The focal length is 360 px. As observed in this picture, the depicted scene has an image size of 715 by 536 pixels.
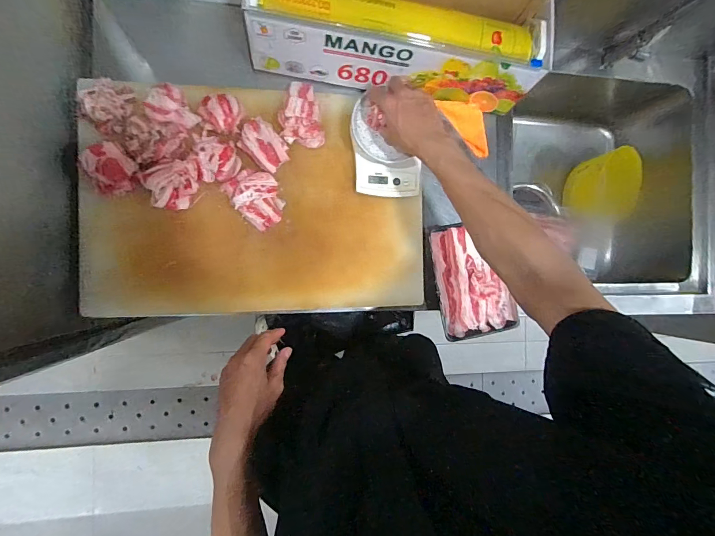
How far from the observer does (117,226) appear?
0.589 meters

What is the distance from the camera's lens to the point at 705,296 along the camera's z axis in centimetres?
88.2

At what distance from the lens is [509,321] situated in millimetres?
722

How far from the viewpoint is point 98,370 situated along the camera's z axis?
1.336 m

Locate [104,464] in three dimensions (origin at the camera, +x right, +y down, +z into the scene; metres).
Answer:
(-0.970, 0.755, 1.365)

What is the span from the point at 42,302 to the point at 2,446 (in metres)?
1.221

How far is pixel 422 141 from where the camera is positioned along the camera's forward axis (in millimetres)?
516

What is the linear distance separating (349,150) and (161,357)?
1190 mm

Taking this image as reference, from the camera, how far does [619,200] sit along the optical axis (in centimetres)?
100.0

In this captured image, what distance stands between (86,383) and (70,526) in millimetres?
599

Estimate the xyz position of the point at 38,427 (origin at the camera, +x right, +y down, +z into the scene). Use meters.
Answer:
(-1.146, 0.573, 1.278)

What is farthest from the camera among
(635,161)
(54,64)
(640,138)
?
(640,138)

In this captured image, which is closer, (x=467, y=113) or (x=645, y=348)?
(x=467, y=113)

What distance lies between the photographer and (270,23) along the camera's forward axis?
1.778 ft

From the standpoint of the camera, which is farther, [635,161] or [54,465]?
[54,465]

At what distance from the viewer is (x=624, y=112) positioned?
1.053m

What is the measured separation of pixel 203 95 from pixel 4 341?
0.466 meters

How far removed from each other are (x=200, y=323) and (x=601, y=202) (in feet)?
4.729

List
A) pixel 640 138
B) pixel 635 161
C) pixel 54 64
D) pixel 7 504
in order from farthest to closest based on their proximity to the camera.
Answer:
pixel 7 504 > pixel 640 138 > pixel 635 161 > pixel 54 64

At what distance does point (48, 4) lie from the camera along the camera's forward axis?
546 mm

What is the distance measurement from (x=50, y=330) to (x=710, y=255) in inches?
54.45

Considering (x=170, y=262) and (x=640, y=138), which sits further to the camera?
(x=640, y=138)

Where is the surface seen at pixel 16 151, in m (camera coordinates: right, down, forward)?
(-0.499, -0.170, 0.521)
